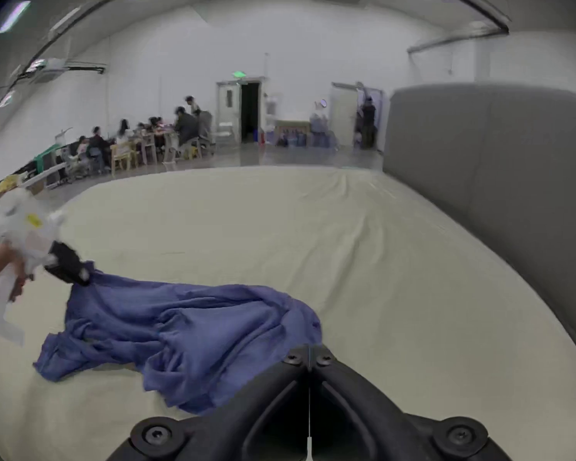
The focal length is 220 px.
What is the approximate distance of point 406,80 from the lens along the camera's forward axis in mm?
5462

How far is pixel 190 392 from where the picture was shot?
0.178m

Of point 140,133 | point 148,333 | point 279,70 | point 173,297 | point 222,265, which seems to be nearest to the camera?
point 148,333

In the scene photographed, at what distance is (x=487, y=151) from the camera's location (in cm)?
42.9

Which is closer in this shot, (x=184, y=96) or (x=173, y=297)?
(x=173, y=297)

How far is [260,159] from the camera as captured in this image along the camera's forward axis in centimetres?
436.7

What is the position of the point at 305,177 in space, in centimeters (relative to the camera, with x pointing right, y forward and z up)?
(7.6, 99.2, 24.6)

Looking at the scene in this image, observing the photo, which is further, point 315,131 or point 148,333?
point 315,131

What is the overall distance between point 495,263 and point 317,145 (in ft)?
20.016

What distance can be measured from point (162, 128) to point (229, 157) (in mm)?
1778

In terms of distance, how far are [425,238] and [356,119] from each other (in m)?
7.009

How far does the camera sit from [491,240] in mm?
437

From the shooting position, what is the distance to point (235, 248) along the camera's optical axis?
1.533 ft

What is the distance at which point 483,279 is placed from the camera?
0.344 m

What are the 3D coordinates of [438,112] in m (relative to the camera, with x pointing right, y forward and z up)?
(0.559, 0.628, 0.472)

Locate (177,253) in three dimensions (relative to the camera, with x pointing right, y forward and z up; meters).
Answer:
(-0.248, 0.451, -0.046)

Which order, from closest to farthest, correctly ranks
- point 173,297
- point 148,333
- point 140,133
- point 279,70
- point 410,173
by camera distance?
1. point 148,333
2. point 173,297
3. point 410,173
4. point 140,133
5. point 279,70

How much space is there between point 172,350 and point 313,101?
7138mm

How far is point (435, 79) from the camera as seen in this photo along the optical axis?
17.316 ft

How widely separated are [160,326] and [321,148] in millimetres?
6246

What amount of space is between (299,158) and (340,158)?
37.31 inches

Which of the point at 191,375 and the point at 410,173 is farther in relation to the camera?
the point at 410,173

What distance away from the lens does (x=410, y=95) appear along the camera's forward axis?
80.0 cm
